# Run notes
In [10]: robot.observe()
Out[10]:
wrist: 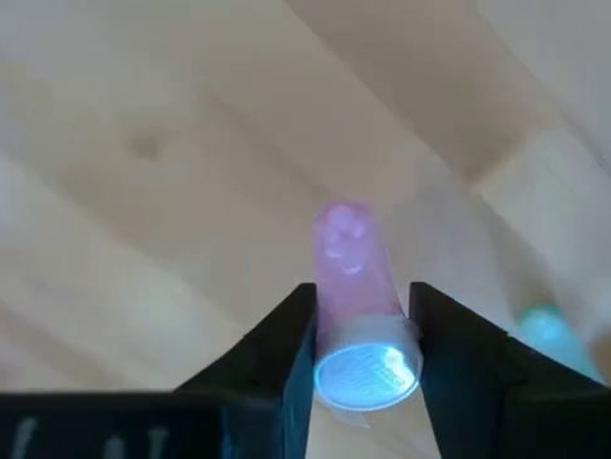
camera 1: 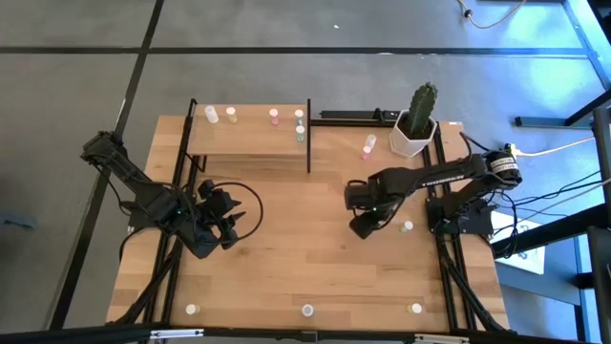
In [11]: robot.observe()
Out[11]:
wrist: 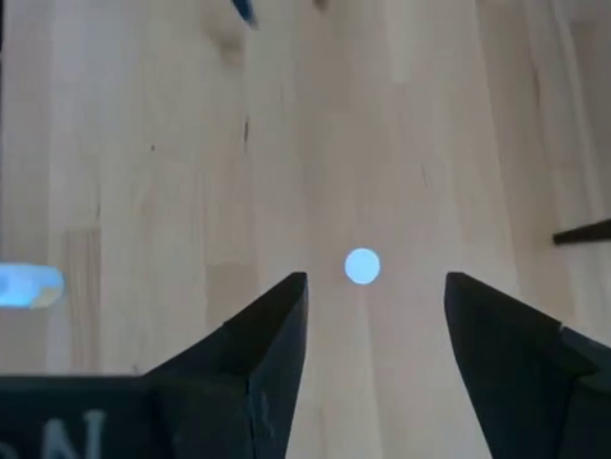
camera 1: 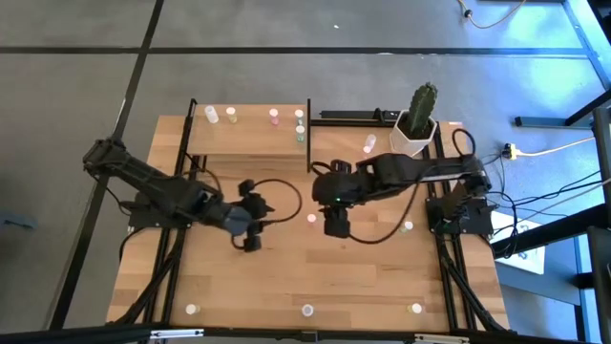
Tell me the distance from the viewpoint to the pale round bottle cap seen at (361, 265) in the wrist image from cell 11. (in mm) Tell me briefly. I'd estimate 376 mm.
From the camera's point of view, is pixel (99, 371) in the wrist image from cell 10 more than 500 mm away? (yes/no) No
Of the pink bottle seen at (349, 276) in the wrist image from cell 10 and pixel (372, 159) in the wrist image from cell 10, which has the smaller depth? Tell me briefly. The pink bottle seen at (349, 276) in the wrist image from cell 10 is closer.
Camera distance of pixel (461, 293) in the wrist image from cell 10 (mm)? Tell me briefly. The camera is 218 mm from pixel (461, 293) in the wrist image from cell 10.
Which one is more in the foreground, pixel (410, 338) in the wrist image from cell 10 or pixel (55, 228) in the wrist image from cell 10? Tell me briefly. Pixel (410, 338) in the wrist image from cell 10, I think.
